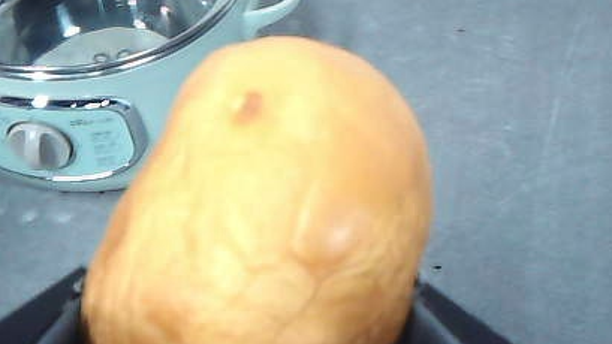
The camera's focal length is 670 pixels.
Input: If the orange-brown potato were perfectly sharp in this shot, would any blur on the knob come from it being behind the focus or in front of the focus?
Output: behind the focus
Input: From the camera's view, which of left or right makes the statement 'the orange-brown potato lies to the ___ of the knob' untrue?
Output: left
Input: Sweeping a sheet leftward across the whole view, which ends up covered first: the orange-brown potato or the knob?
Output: the orange-brown potato
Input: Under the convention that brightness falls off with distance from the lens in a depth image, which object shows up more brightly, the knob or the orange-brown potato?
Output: the orange-brown potato
